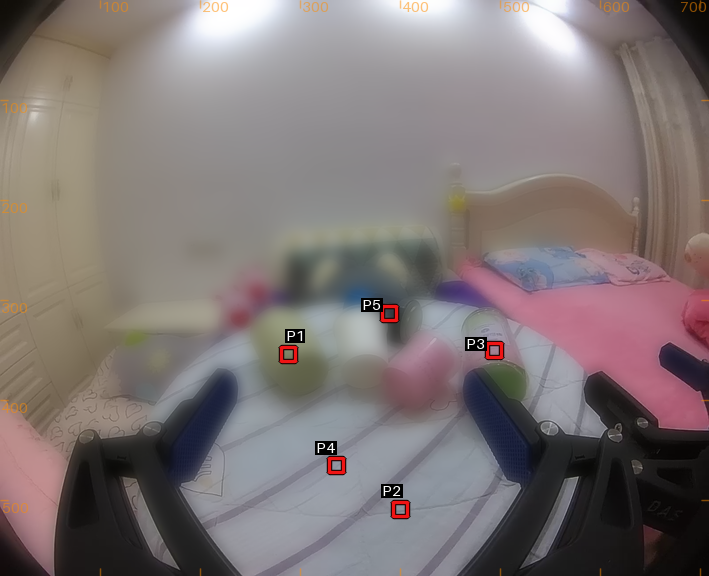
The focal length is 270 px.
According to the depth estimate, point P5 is 37.6 cm from the camera.
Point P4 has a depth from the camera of 19.5 cm.
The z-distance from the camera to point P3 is 23.1 cm.
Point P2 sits 14.8 cm from the camera.
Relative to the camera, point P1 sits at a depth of 27.7 cm.
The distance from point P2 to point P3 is 16.6 cm.
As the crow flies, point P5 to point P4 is 22.4 cm.
